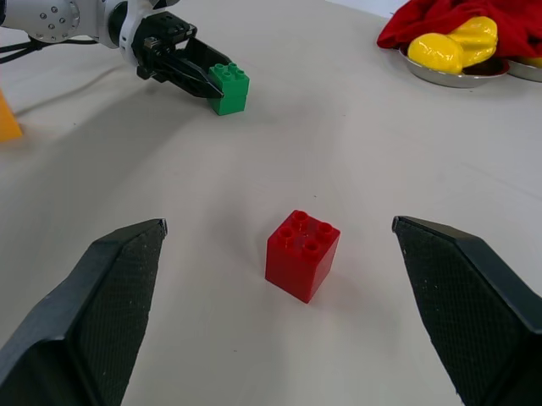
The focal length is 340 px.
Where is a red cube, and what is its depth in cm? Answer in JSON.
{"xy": [301, 255], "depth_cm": 17.8}
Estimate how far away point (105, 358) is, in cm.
6.3
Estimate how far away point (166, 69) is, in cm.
32.4
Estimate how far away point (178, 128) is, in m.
0.330
